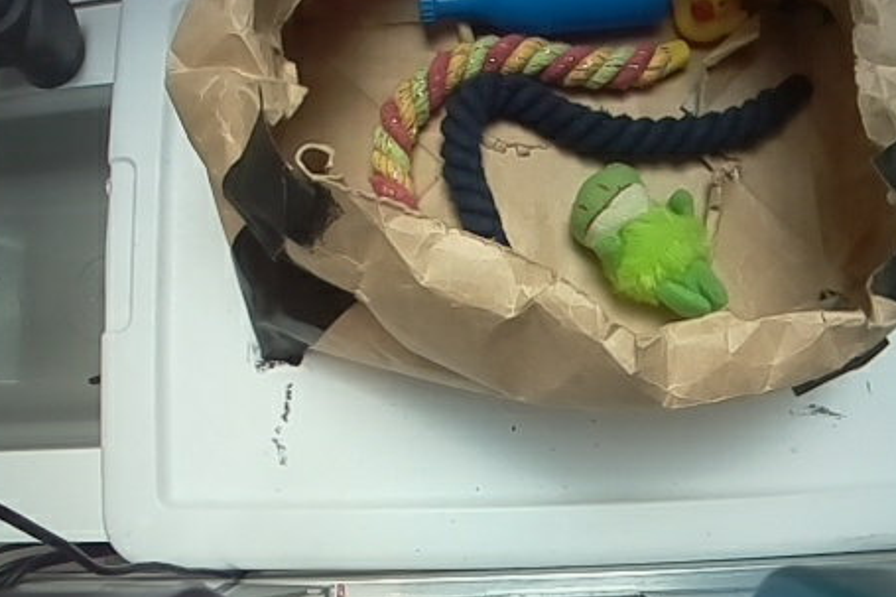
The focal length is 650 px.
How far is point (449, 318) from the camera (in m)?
0.19
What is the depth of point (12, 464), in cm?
32.1
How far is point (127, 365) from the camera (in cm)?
30.8
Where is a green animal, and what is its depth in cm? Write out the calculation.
Location: (650, 245)
Opposite edges: (607, 278), (693, 215)
Size in pixels = sqrt((693 - 607)^2 + (278 - 215)^2) = 107 px
True size ≈ 4.5 cm
Depth = focal length * true size / size in pixels = 650 * 4.5 / 107 = 27.3 cm
